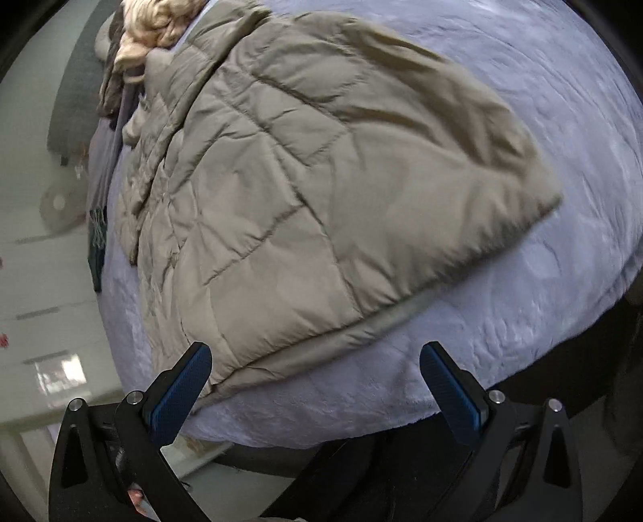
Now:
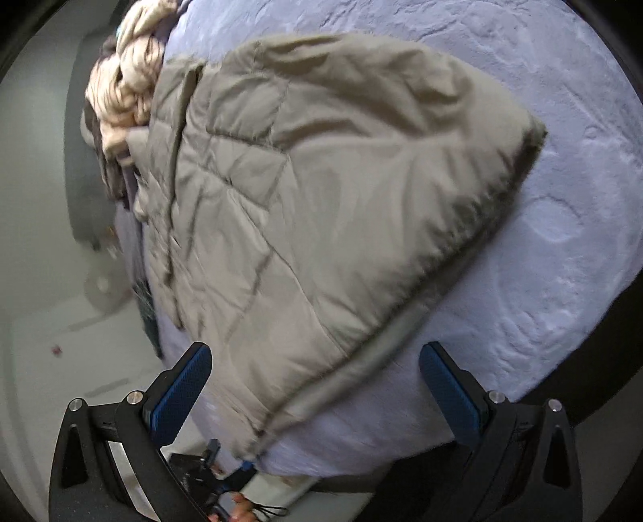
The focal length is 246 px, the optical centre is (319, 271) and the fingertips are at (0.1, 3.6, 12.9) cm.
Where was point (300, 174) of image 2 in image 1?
[363, 148]
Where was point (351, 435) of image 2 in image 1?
[315, 403]
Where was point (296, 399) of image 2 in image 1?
[279, 355]
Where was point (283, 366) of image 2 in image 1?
[287, 318]
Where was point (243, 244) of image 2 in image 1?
[267, 191]
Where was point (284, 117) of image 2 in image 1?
[359, 94]
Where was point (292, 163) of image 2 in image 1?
[353, 136]
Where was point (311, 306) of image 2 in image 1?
[337, 265]
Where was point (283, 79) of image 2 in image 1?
[369, 63]
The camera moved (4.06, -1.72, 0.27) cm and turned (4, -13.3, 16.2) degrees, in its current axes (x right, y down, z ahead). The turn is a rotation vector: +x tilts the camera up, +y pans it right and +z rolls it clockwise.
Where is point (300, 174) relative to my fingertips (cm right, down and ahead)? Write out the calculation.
In image 1: (363, 148)
Lens distortion: large, but it mostly cancels out here
Corrected for the turn = (363, 148) rotated by (-4, 13.3, -16.2) degrees = (386, 147)
Disparity in x = 386 − 300 = 86 px
Pixels from centre = 386 − 319 = 67 px
Depth = (focal length × move right − pixels from centre × move ahead) ÷ disparity = (246 × 4.06 − 67 × 0.27) ÷ 86 = (998.76 − 18.09) ÷ 86 = 980.67 ÷ 86 = 11.4 cm
Right of the camera ≈ -0.9 cm
Down from the camera ≈ -4.8 cm
From the fingertips = (right, down, depth) − fingertips = (-0.9, -4.8, 11.4) − (0.1, 3.6, 12.9) = (-1.0, -8.4, -1.5) cm
If I closed now, would that point be between the fingertips? no
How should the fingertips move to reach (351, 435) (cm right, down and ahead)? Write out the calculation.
In image 1: (315, 403)
Lens distortion: large, but it mostly cancels out here
Corrected for the turn = (315, 403) rotated by (-4, 13.3, -16.2) degrees = (417, 419)
Disparity in x = 417 − 351 = 66 px
Pixels from centre = 417 − 319 = 98 px
Depth = (focal length × move right − pixels from centre × move ahead) ÷ disparity = (246 × 4.06 − 98 × 0.27) ÷ 66 = (998.76 − 26.46) ÷ 66 = 972.3 ÷ 66 = 14.7 cm
Right of the camera ≈ 2.3 cm
Down from the camera ≈ 11.7 cm
From the fingertips = (right, down, depth) − fingertips = (2.3, 11.7, 14.7) − (0.1, 3.6, 12.9) = (2.2, 8.1, 1.8) cm
If I closed now, would that point be between the fingertips? no
